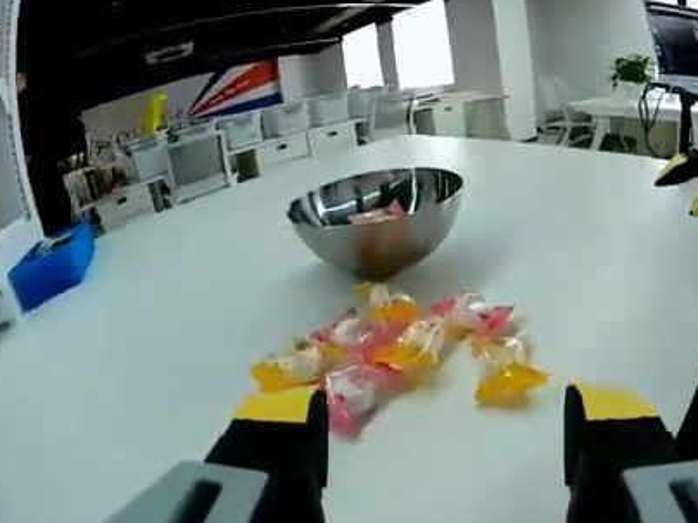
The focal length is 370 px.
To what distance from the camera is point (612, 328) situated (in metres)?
0.235

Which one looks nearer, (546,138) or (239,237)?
(239,237)

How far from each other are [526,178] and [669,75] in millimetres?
545

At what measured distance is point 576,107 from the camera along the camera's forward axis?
6.048ft

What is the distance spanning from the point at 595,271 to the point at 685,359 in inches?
5.89

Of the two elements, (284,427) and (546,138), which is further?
(546,138)

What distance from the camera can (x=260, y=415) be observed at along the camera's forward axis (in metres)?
0.094

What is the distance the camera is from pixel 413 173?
18.12 inches

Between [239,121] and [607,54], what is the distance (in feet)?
14.352

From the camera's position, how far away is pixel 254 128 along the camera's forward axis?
2.328m

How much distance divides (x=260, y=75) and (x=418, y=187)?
696.7 centimetres

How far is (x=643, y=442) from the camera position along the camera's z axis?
5.6 cm

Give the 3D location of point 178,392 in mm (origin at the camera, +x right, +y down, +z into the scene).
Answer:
(-164, 123, 298)

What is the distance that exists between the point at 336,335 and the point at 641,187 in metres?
0.554

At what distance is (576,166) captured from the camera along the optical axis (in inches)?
24.73

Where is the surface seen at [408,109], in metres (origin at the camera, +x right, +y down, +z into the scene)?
(0.454, -1.241, 2.773)

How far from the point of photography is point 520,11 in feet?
10.969

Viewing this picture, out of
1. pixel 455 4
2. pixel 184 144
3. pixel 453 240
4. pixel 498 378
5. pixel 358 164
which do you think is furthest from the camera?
pixel 455 4

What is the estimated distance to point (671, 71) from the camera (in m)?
0.545

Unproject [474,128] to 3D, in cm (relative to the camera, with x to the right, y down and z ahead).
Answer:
(133.7, -145.8, 362.1)

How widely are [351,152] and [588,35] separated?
4409mm

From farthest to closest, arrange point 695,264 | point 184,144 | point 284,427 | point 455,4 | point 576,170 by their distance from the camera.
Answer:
point 455,4
point 184,144
point 576,170
point 695,264
point 284,427

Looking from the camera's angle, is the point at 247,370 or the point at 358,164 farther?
the point at 358,164
